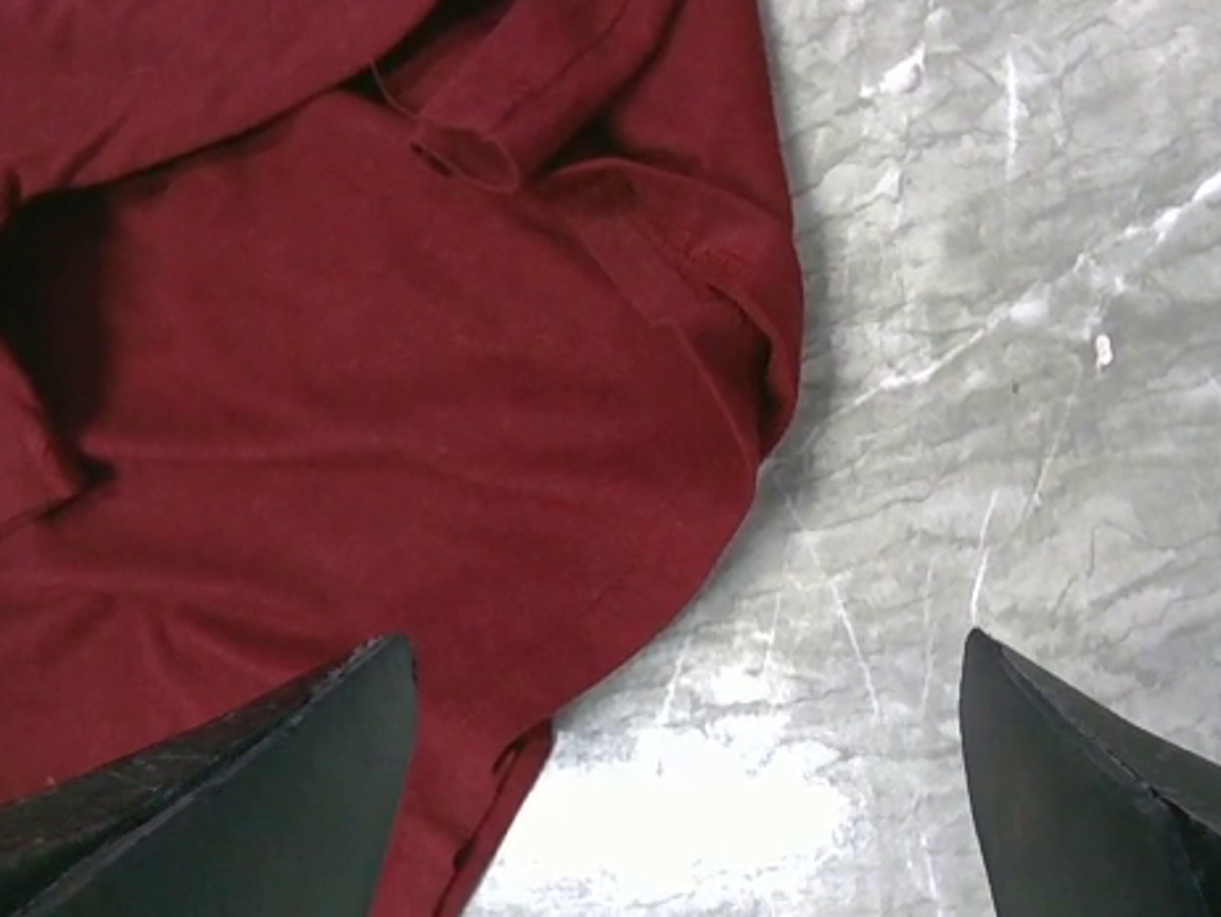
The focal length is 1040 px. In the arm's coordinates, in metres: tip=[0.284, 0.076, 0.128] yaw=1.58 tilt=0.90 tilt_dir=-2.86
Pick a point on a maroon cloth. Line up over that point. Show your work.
Maroon cloth: at (413, 347)
Spot straight below the gripper: (855, 599)
Offset right in the image ≈ -0.125 m
Offset up in the image ≈ 0.068 m
Image right, in the arm's axes = (cos(yaw), sin(yaw)) = (cos(1.58), sin(1.58)) = (-0.009, 1.000)
Image up, in the arm's axes = (-sin(yaw), cos(yaw)) = (-1.000, -0.009)
Move = offset right × image right + offset up × image up = -0.125 × (-0.009, 1.000) + 0.068 × (-1.000, -0.009) = (-0.067, -0.126) m
New position = tip + move = (0.284, 0.076) + (-0.067, -0.126) = (0.217, -0.050) m
Distance to move = √((-0.067)² + (-0.126)²) = 0.143 m
Lined up before moving (within 0.02 m)? 0.143 ≥ 0.02, so no
